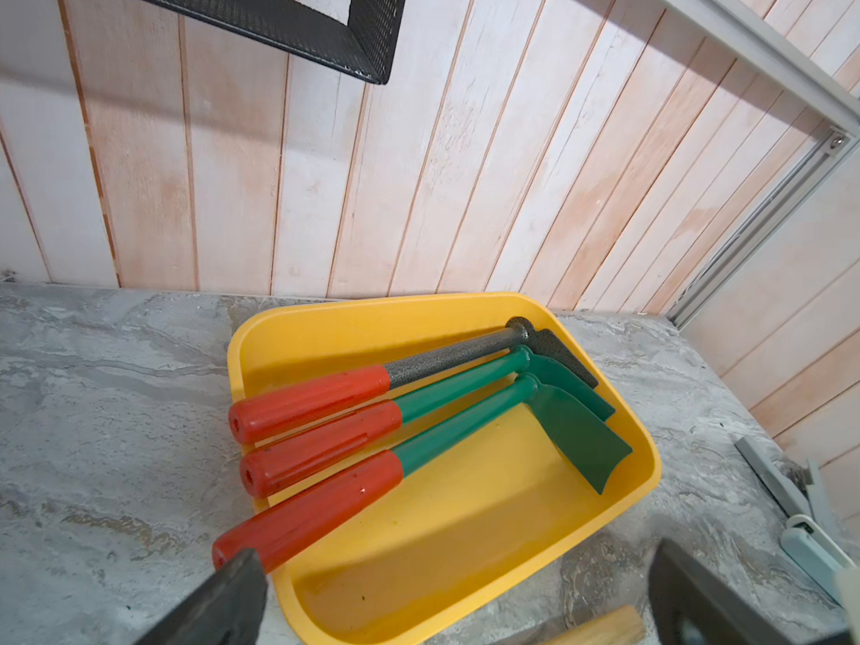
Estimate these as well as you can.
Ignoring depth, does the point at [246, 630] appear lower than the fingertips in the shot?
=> Yes.
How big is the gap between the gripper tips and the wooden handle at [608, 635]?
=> 28.7 centimetres.
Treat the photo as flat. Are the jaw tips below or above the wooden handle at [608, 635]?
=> Above.
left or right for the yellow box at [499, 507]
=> Right.
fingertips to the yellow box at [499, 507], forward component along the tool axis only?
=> 18.8 centimetres.
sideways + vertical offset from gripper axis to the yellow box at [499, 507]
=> Right by 3.9 centimetres, down by 20.0 centimetres.
